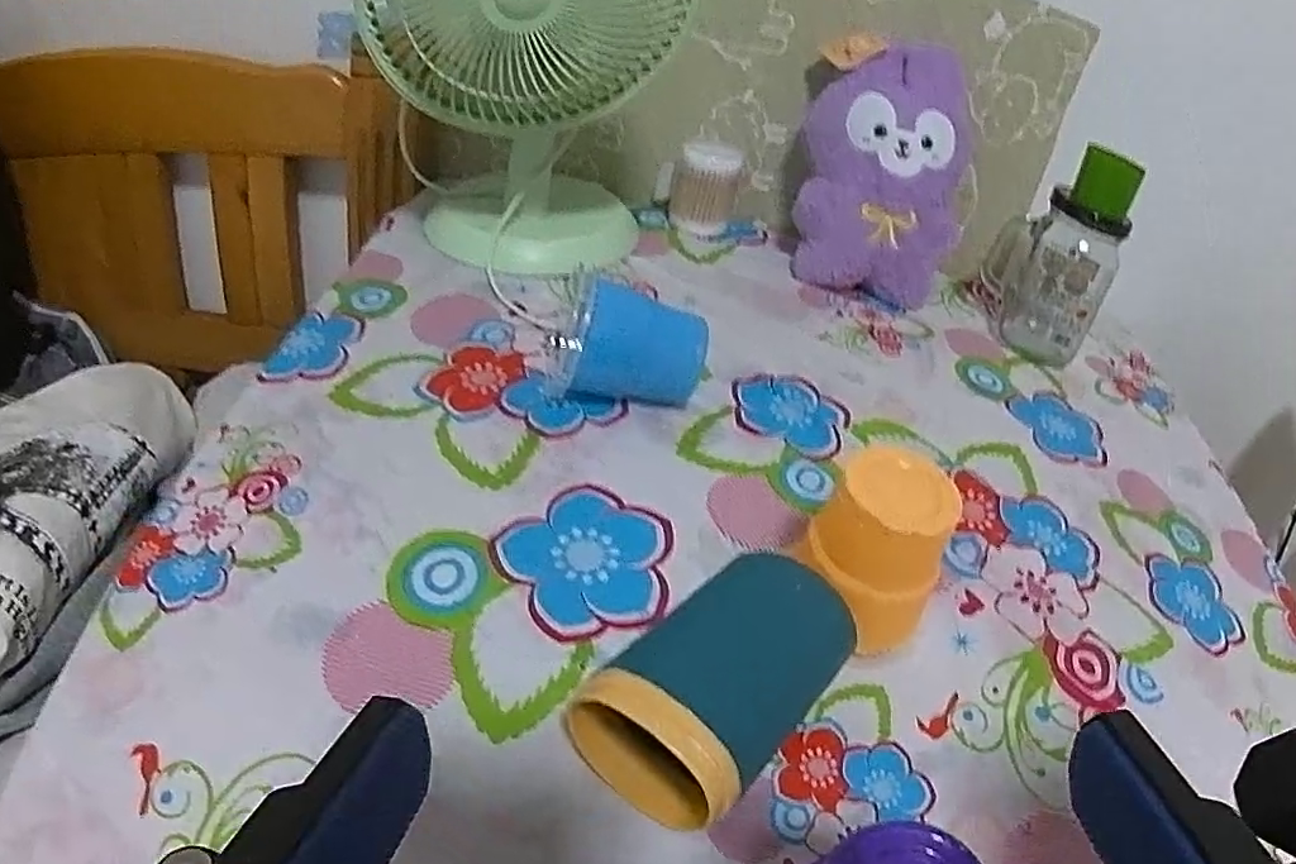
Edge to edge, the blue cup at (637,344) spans 7.6 centimeters.
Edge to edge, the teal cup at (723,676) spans 6.0 centimeters.
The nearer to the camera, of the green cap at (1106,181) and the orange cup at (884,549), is the orange cup.
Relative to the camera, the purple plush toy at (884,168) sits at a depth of 56.7 centimeters.
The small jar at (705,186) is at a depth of 62.5 centimeters.
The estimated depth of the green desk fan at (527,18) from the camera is 38.0 centimeters.
